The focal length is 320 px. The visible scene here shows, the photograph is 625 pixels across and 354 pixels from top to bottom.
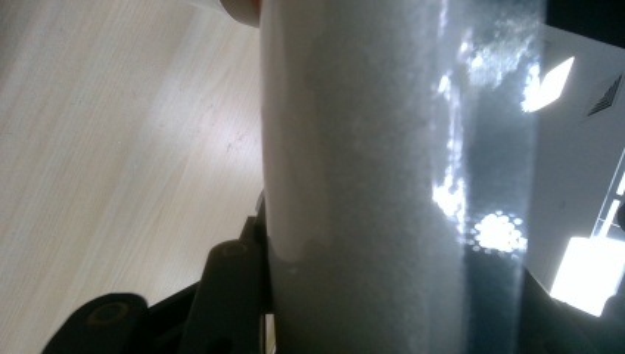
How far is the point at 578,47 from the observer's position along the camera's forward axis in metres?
1.734

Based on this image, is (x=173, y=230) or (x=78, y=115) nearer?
(x=78, y=115)

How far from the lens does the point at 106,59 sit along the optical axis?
175mm

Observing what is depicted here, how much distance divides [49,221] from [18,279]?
0.034 metres

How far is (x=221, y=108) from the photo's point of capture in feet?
1.034

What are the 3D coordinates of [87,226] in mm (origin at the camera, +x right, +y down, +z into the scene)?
(-145, 32, 206)

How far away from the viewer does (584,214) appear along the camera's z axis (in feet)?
4.876

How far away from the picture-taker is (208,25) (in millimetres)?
248

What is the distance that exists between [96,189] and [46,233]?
3.5 centimetres

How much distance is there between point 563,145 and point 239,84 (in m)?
1.935

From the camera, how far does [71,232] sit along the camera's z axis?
0.195 meters

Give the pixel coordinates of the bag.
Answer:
[382, 183]

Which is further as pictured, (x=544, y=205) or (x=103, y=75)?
(x=544, y=205)

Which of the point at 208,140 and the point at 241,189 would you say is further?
the point at 241,189

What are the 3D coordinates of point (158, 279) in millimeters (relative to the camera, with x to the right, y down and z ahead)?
(-154, 103, 320)

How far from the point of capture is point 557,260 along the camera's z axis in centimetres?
154.4

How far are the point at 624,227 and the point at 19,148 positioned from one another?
6.222 ft

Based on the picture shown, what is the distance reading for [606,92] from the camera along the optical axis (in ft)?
5.016
